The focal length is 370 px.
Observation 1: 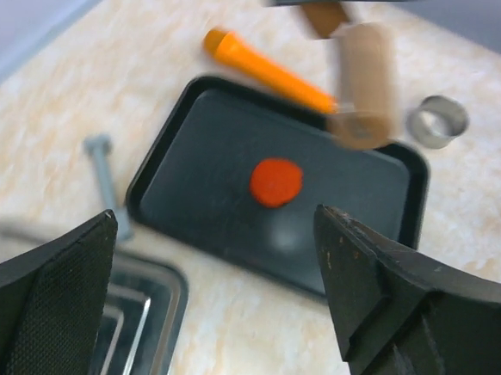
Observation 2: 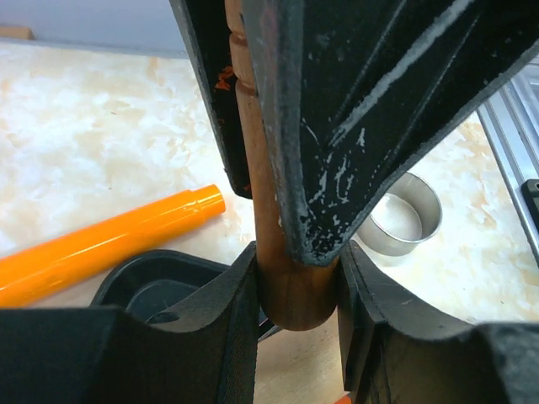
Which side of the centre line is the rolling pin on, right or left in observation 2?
left
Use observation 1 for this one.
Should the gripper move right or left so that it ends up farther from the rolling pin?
left
